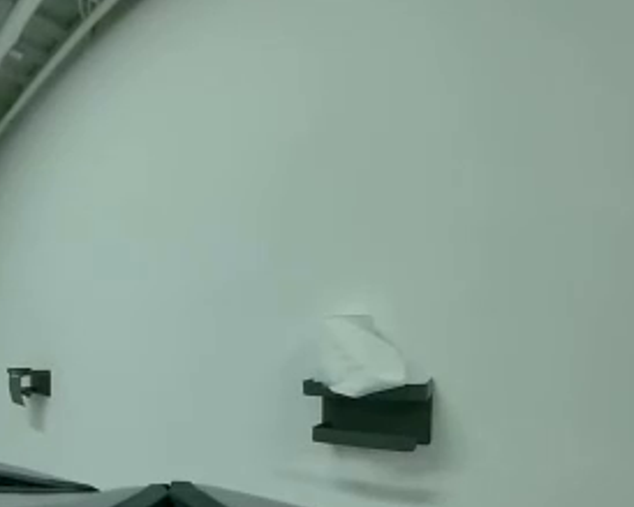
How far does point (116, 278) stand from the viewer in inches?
33.05

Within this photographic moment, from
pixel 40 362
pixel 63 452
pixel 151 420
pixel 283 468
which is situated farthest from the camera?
pixel 40 362

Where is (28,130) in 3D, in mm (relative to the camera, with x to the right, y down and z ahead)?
(-1417, -731, 1391)

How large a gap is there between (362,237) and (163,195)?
0.52 metres

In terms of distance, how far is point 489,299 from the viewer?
20.58 inches

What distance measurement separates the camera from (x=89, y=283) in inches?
34.98

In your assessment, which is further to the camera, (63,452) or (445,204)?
(63,452)

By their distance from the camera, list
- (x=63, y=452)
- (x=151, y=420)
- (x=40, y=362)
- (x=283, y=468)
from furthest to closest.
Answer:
(x=40, y=362) > (x=63, y=452) > (x=151, y=420) > (x=283, y=468)

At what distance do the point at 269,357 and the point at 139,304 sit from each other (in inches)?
15.38

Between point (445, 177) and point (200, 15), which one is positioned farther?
point (200, 15)

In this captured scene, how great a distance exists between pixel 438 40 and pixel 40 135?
5.370ft

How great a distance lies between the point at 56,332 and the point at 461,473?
3.836ft

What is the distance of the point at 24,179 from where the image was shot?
1286mm

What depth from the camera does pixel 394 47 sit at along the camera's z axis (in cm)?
66.9

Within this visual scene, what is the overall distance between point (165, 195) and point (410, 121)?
1.879 ft

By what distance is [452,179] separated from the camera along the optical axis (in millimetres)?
579

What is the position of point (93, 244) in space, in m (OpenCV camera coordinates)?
(-0.662, -0.049, 0.917)

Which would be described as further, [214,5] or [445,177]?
[214,5]

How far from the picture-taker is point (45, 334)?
37.41 inches

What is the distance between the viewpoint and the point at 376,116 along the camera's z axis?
2.140 ft

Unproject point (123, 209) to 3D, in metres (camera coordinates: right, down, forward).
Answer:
(-0.529, -0.142, 0.889)

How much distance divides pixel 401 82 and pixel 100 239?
864 millimetres

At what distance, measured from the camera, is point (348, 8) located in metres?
0.73
